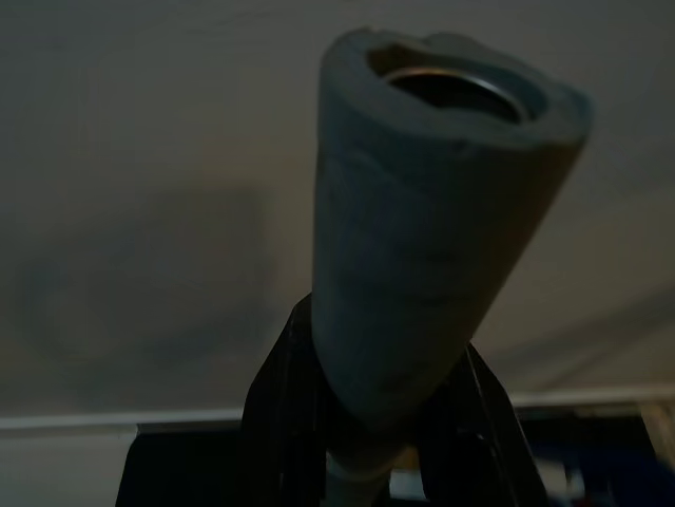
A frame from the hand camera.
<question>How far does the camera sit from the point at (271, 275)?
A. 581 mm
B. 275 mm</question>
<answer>B</answer>
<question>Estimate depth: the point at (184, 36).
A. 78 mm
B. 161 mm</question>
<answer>B</answer>
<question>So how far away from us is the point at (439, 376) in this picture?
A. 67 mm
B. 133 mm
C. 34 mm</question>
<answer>A</answer>
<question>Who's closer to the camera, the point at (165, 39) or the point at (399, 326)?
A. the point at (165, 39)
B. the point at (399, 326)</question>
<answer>B</answer>
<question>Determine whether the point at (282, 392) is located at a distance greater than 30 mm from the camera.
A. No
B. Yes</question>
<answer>B</answer>
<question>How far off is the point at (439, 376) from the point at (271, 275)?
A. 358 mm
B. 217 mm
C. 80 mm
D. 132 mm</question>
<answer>B</answer>
